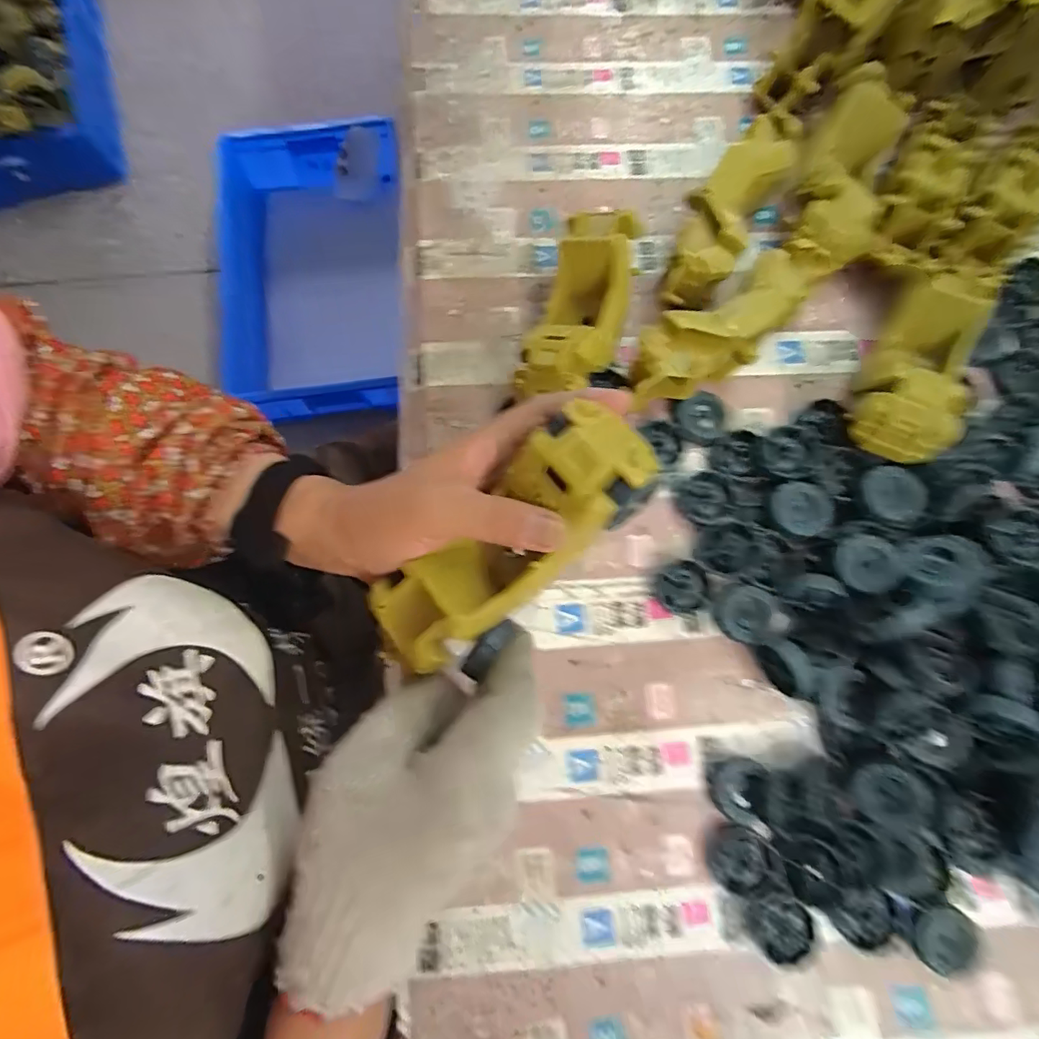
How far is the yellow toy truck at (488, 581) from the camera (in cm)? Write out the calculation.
Edge pixels: (389, 657), (632, 426)
True span ≈ 17.2 cm
Apparent span = sqrt((632 - 389)^2 + (657 - 426)^2) = 335 px
Focal length ≈ 530 px
Depth = focal length * true span / apparent span = 530 * 17.2 / 335 = 27.2 cm
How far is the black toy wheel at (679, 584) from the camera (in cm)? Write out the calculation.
Edge pixels: (650, 587), (709, 587)
True span ≈ 4.1 cm
Apparent span = 709 - 650 = 59 px
Depth = focal length * true span / apparent span = 530 * 4.1 / 59 = 36.8 cm
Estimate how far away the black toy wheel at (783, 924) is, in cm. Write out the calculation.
Edge pixels: (778, 893), (778, 965)
True span ≈ 4.4 cm
Apparent span = 965 - 893 = 72 px
Depth = focal length * true span / apparent span = 530 * 4.4 / 72 = 32.4 cm
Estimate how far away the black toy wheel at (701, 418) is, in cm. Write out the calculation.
Edge pixels: (671, 418), (726, 418)
True span ≈ 4.2 cm
Apparent span = 726 - 671 = 55 px
Depth = focal length * true span / apparent span = 530 * 4.2 / 55 = 40.5 cm
